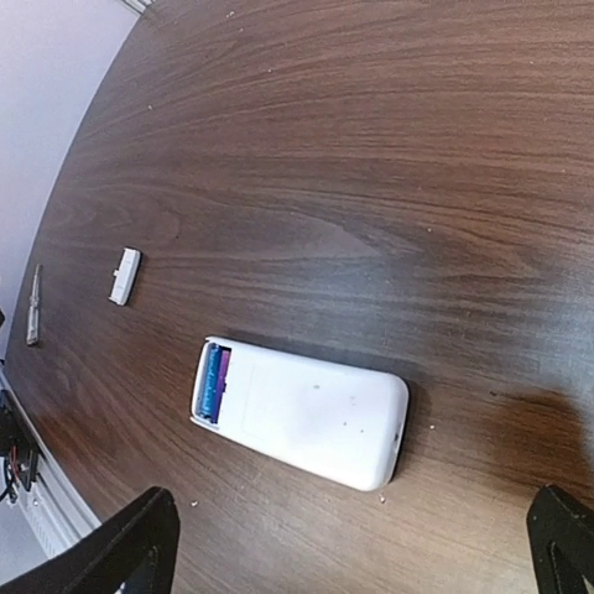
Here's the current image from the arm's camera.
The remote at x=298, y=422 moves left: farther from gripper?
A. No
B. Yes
B. Yes
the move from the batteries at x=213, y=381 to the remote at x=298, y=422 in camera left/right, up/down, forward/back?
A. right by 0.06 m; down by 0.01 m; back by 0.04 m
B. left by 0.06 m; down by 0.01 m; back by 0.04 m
A. right by 0.06 m; down by 0.01 m; back by 0.04 m
